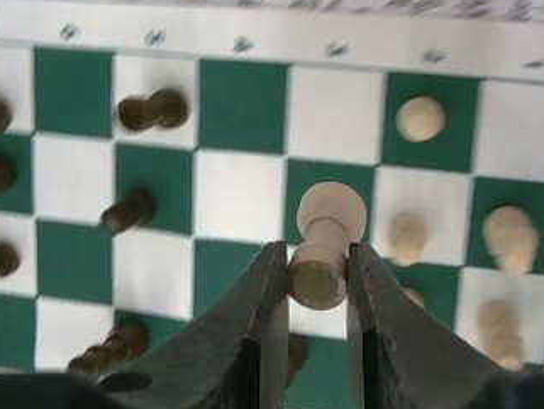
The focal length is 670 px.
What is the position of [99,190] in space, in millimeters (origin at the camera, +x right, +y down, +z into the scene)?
(-73, -6, 289)

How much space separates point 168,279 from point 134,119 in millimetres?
78

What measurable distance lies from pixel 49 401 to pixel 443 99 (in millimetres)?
231

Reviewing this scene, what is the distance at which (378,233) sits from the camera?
266 mm

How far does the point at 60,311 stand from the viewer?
1.007 ft

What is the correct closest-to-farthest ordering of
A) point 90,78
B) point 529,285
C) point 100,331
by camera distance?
point 529,285, point 90,78, point 100,331

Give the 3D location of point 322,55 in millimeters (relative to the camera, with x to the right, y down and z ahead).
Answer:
(20, -58, 255)

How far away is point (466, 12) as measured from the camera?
0.240 meters

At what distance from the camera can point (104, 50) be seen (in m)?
0.275

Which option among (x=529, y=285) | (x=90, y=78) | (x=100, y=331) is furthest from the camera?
(x=100, y=331)

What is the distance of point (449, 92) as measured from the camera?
0.248m

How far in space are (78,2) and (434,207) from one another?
0.166m

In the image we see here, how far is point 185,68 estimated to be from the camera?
0.268 m

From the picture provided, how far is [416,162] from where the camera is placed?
10.10 inches

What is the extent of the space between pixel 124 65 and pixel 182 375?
0.215m

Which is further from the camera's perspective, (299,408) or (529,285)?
(299,408)

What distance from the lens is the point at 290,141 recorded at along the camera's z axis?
266mm

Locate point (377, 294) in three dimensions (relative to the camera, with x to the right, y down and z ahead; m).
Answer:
(0.018, 0.015, 0.110)

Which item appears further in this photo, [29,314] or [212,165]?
[29,314]

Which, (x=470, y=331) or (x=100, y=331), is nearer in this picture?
(x=470, y=331)

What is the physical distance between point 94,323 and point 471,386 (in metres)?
0.255

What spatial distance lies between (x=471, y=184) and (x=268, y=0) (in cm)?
10.6

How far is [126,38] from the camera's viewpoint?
272 millimetres
